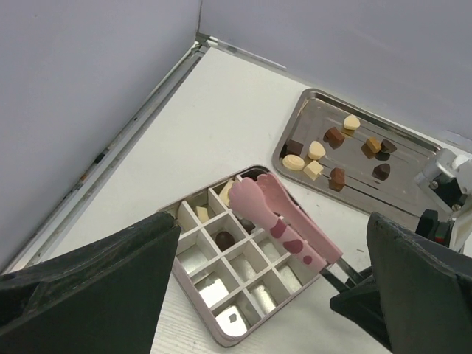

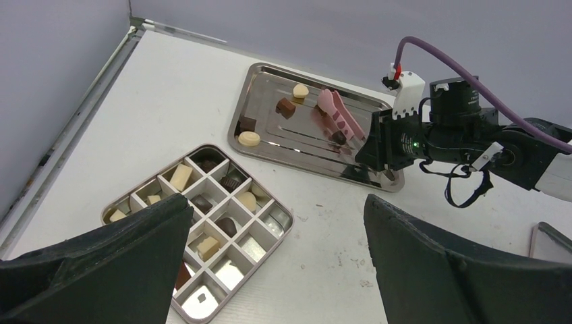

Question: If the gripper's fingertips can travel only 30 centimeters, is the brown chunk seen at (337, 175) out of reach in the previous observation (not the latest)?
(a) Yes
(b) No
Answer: a

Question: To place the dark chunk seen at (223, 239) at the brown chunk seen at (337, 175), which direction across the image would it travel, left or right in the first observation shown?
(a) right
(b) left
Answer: a

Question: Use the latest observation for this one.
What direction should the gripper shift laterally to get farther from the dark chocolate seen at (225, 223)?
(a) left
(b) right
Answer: b

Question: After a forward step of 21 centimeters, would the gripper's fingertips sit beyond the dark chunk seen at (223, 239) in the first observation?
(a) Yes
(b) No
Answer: a

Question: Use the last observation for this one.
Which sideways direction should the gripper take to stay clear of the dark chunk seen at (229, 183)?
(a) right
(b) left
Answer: a

